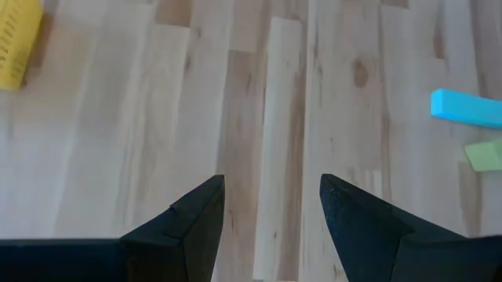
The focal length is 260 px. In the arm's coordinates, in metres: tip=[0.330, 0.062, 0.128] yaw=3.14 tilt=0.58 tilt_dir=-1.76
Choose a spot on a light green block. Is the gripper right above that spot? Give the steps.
Light green block: at (483, 152)
Spot straight below the gripper: (245, 195)
Error right in the picture: about 0.259 m
Error up in the picture: about 0.044 m
Picture right, in the arm's axes = (cos(yaw), sin(yaw)) = (cos(3.14), sin(3.14)) = (-1.000, 0.002)
Picture up, in the arm's axes = (-sin(yaw), cos(yaw)) = (-0.002, -1.000)
Move = error right * picture right + error up * picture up = 0.259 * (-1.000, 0.002) + 0.044 * (-0.002, -1.000) = (-0.259, -0.043) m
Goal = tip + move = (0.330, 0.062) + (-0.259, -0.043) = (0.071, 0.019) m
Distance to move = sqrt((-0.259)^2 + (-0.043)^2) = 0.263 m
Lined up (within 0.02 m)? 0.263 >= 0.02, so no
